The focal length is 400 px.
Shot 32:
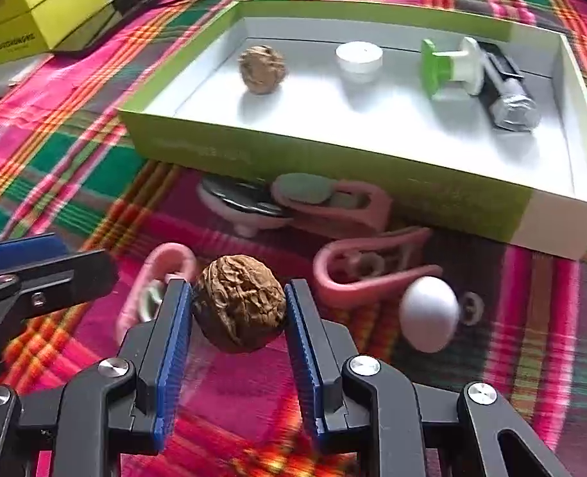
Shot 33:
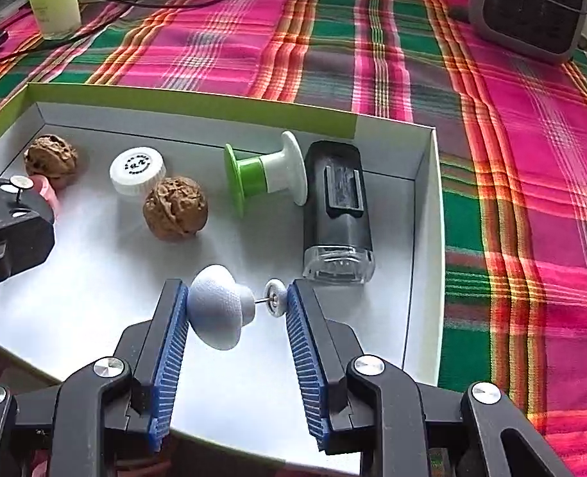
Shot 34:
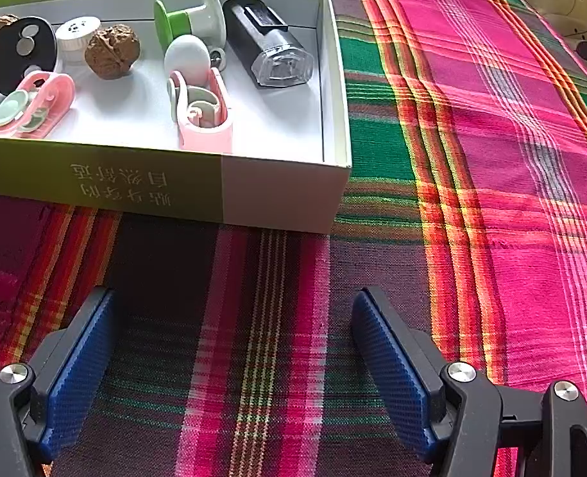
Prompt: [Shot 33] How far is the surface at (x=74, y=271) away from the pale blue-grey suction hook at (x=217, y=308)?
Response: 9.3 centimetres

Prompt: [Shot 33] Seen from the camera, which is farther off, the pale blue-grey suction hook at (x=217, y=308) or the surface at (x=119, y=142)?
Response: the surface at (x=119, y=142)

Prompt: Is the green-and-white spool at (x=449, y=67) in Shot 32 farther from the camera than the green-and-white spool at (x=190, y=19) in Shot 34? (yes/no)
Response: yes

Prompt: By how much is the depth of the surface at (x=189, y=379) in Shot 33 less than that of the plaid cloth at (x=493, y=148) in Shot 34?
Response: 3.9 centimetres

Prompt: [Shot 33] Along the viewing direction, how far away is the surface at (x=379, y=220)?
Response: 18.1 centimetres

